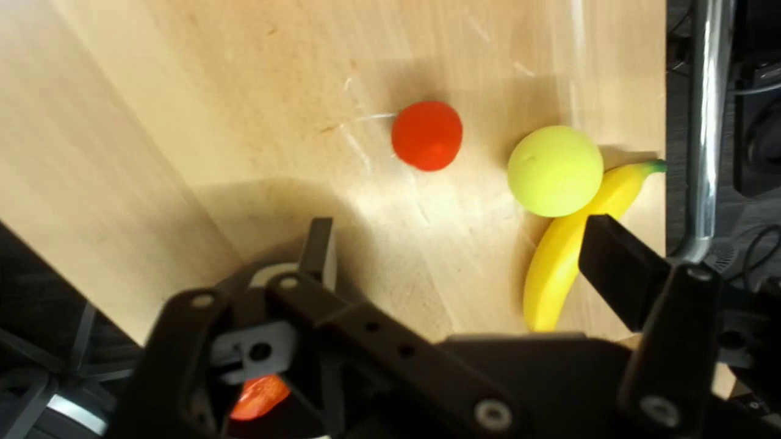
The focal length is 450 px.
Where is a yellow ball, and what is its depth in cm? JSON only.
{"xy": [554, 166], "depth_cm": 28.7}
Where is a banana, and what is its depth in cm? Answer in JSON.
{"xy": [551, 275], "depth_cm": 35.9}
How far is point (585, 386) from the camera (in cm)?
8.1
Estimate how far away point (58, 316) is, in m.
1.422
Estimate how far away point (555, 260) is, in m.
0.353
